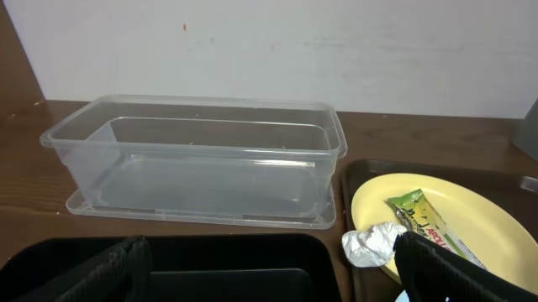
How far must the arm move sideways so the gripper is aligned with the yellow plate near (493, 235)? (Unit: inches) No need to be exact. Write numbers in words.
Ten inches to the right.
